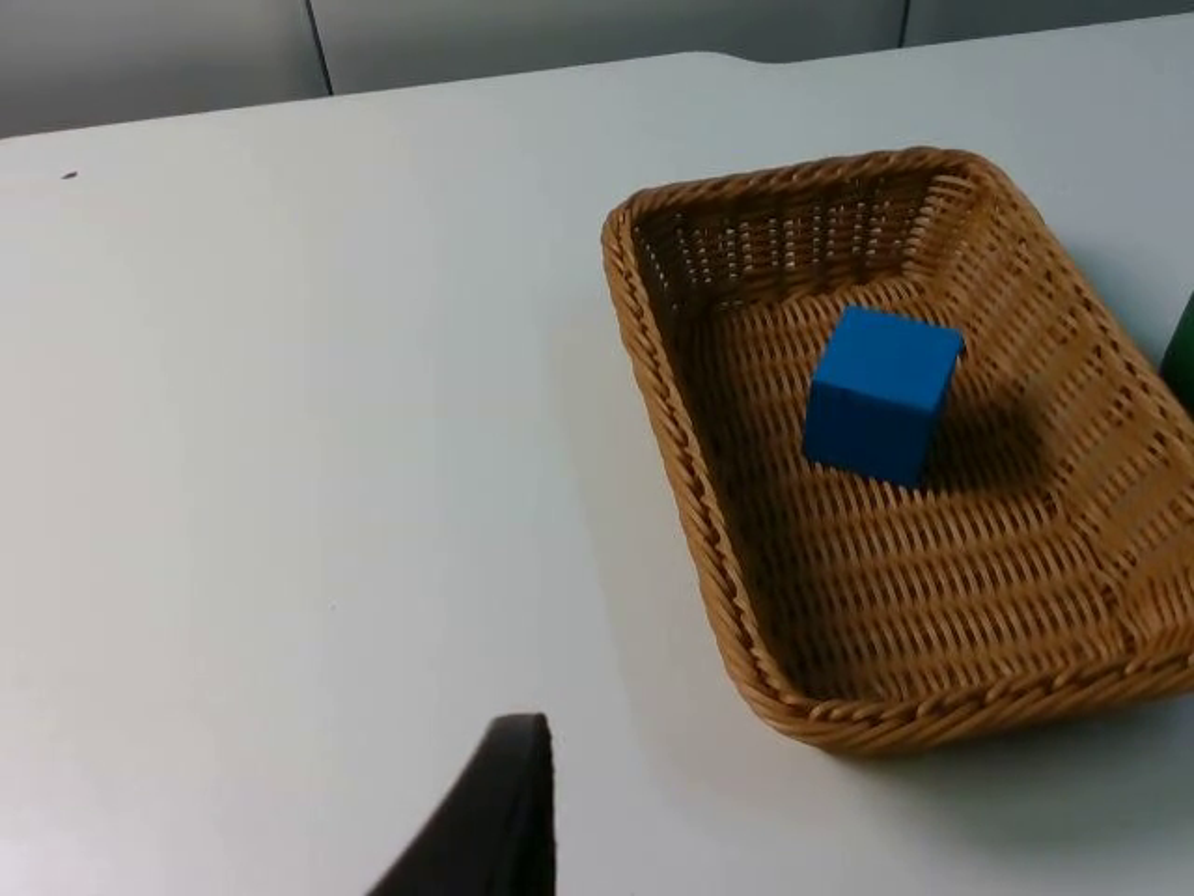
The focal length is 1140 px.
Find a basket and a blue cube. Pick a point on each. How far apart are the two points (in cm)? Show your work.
Basket: pixel (1013, 592), depth ≈ 46.6 cm
Blue cube: pixel (881, 381), depth ≈ 47.1 cm
Offset in the image plane ≈ 10.0 cm
Depth offset = 47.1 − 46.6 = 0.5 cm
Distance = √(offset in the image plane² + depth offset²) = √(10.0² + 0.5²) = 10.0 cm
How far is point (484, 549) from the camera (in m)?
0.508
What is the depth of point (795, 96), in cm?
73.5
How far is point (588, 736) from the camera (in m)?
0.445
